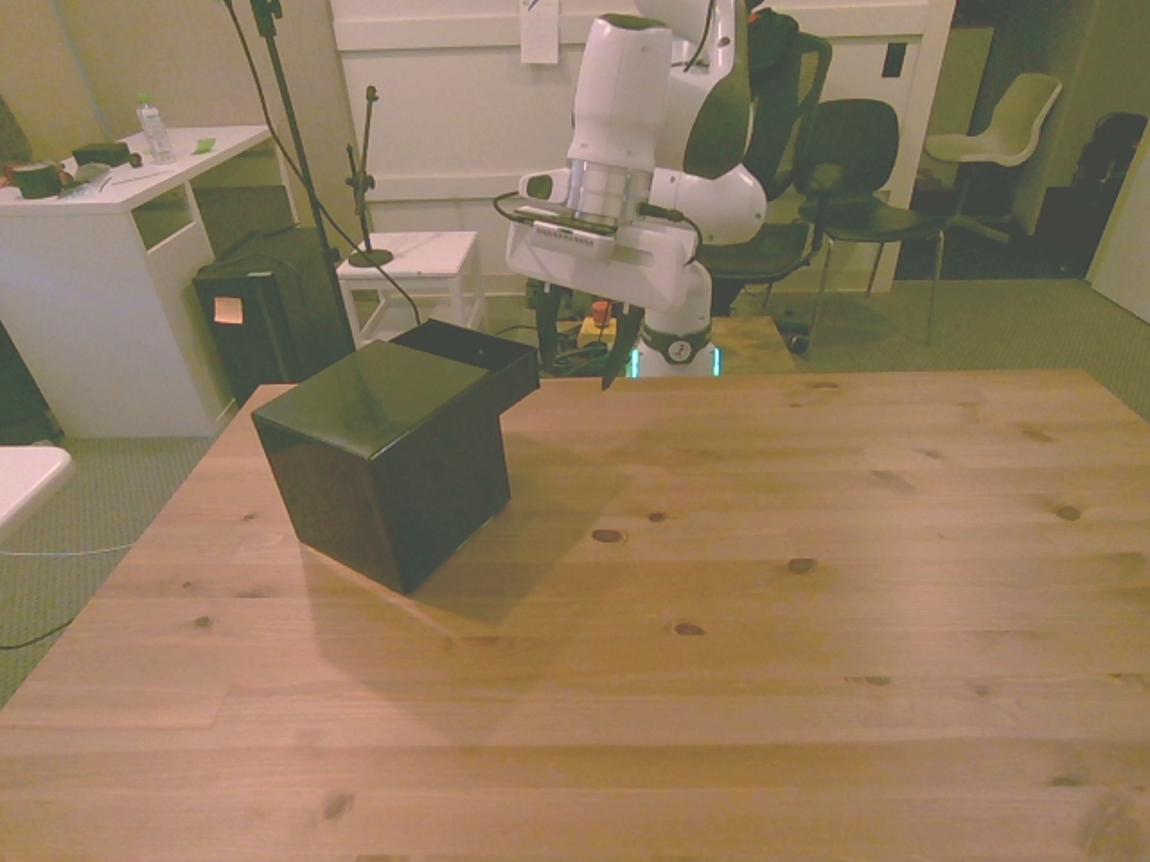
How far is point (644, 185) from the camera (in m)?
0.66
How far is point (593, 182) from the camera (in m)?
0.65
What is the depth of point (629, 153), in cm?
64.4
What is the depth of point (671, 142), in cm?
70.9
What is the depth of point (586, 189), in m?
0.66
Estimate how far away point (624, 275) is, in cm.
68.8
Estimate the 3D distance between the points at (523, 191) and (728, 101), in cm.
21.7
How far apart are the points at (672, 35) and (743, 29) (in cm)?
16.0
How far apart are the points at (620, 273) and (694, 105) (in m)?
0.18
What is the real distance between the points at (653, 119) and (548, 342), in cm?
24.7
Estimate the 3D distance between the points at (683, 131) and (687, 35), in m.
0.20
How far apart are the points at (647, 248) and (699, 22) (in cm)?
31.8
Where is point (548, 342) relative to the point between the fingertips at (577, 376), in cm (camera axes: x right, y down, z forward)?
-3.1, -3.7, 0.1
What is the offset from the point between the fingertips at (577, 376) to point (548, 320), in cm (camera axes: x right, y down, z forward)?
-3.1, -5.9, -1.2
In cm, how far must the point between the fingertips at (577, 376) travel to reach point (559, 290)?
9.4
